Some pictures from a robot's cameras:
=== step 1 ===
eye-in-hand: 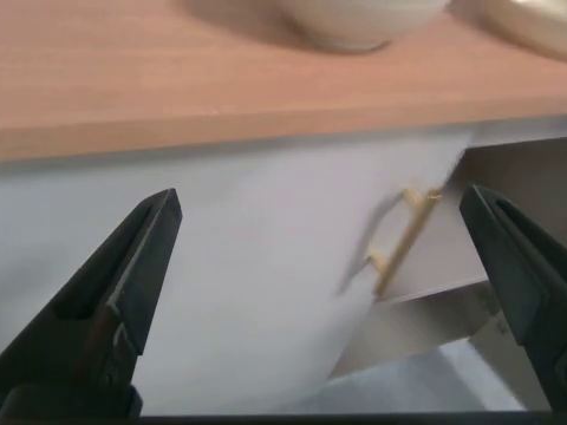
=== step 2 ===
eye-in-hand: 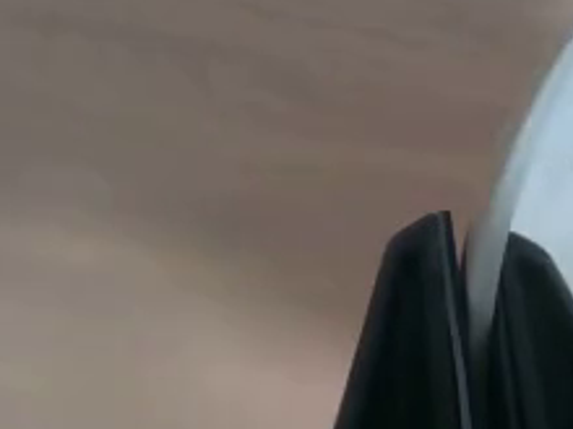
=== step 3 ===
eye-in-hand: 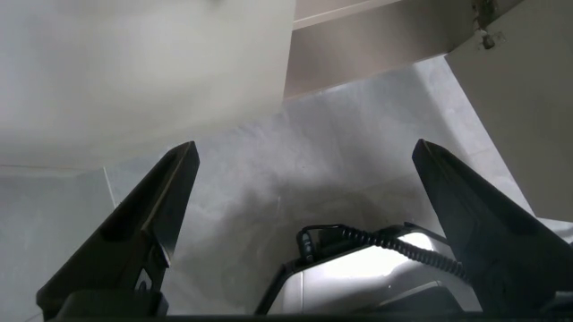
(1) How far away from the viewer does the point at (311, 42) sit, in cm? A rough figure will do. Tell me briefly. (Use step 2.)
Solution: Roughly 22 cm from the viewpoint.
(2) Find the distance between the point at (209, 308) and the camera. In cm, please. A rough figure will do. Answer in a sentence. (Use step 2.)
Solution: It's about 21 cm away.
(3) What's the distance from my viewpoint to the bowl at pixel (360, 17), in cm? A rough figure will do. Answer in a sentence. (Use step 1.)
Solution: Its depth is about 22 cm.
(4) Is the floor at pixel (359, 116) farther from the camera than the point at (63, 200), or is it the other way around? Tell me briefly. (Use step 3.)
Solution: Probably the floor at pixel (359, 116).
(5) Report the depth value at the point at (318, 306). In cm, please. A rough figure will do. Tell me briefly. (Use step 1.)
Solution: 46 cm or so.
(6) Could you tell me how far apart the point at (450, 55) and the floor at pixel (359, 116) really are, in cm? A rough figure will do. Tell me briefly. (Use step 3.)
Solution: Best guess: 23 cm.
